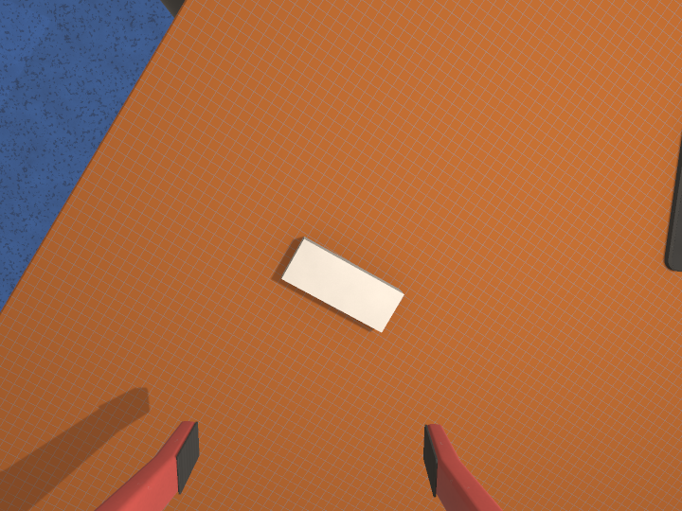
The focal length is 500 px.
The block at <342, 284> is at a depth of 40.4cm.
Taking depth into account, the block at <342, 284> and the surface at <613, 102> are 27.2cm apart.
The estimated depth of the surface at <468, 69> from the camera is 40.6cm.
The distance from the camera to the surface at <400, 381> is 44.2cm.
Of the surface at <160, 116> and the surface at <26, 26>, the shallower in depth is the surface at <160, 116>.
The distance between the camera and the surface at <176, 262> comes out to 41.1cm.
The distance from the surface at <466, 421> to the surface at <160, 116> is 36.6cm.
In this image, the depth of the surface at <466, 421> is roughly 45.2cm.
